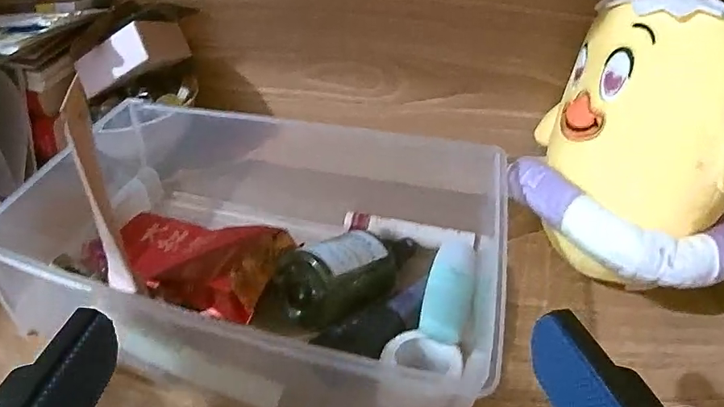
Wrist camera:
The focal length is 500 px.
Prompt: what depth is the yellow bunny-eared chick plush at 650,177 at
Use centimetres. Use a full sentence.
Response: The camera is separated from the yellow bunny-eared chick plush at 650,177 by 20.8 centimetres.

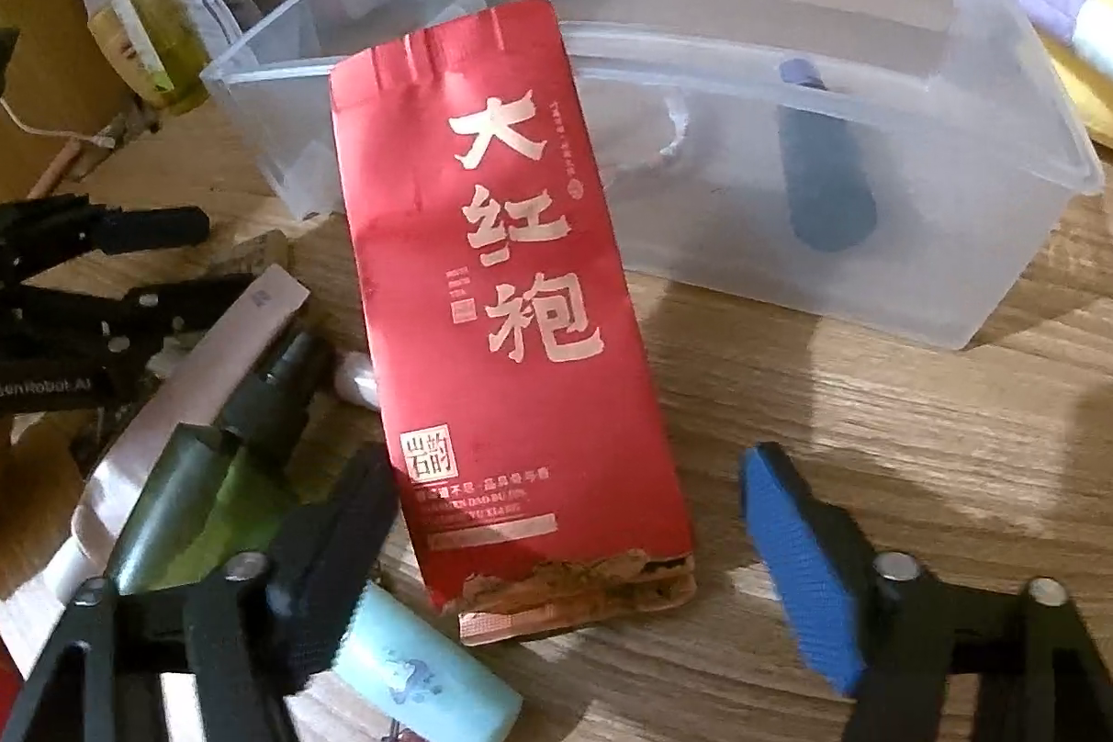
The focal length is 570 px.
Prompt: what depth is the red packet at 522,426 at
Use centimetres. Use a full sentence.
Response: The camera is separated from the red packet at 522,426 by 10.5 centimetres.

